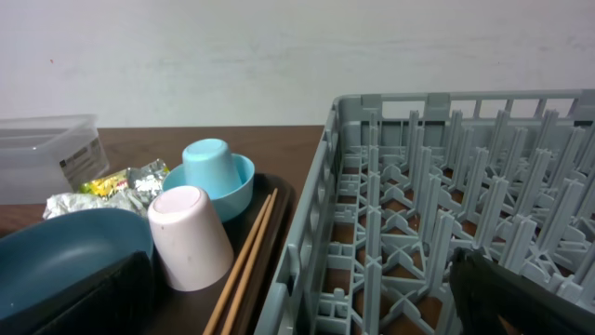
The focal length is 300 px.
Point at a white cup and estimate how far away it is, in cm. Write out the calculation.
Location: (191, 240)
Edge pixels: (173, 188), (206, 286)
Span in the image = sqrt((206 - 173)^2 + (286 - 188)^2) = 103 px
Actual span ≈ 9.9 cm
Depth = focal length * actual span / span in the image = 300 * 9.9 / 103 = 28.8 cm
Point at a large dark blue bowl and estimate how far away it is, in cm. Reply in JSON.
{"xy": [54, 252], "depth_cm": 33.3}
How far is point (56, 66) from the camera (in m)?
0.67
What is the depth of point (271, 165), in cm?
49.5
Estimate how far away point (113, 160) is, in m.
0.57
